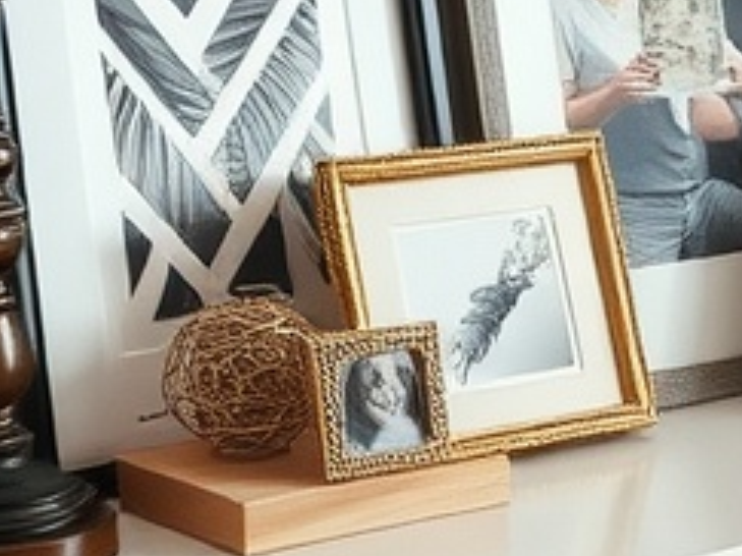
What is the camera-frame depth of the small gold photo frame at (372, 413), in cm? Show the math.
Edges: (380, 329), (380, 474)
True size across the view ≈ 9.7 cm
Apparent size = 474 - 329 = 145 px
Focal length ≈ 2860 px
Depth = focal length × true size / apparent size = 2860 × 9.7 / 145 = 191.3 cm
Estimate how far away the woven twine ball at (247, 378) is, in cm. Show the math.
Edges: (236, 298), (236, 460)
True size across the view ≈ 11.0 cm
Apparent size = 460 - 298 = 162 px
Depth = focal length × true size / apparent size = 2860 × 11.0 / 162 = 194.2 cm
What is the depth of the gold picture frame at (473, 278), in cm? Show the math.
Edges: (449, 149), (512, 457)
True size across the view ≈ 23.6 cm
Apparent size = √((512 - 449)² + (457 - 149)²) = 314 px
Depth = focal length × true size / apparent size = 2860 × 23.6 / 314 = 215.0 cm
